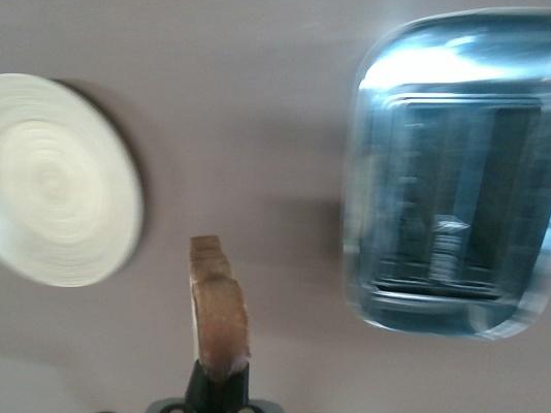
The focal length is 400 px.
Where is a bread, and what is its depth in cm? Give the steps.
Pixel: (219, 318)
Opposite edges: (192, 310), (246, 306)
Apparent size = sqrt((246 - 192)^2 + (310 - 306)^2) = 54 px
Physical size: about 2.0 cm
Distance = focal length * physical size / apparent size = 400 * 2.0 / 54 = 14.8 cm
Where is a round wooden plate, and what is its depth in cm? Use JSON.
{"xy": [42, 176], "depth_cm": 58.0}
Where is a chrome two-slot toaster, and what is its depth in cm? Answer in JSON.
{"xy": [459, 176], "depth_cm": 29.9}
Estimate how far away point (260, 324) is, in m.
0.600
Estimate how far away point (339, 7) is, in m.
0.423
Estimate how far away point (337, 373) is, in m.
0.603
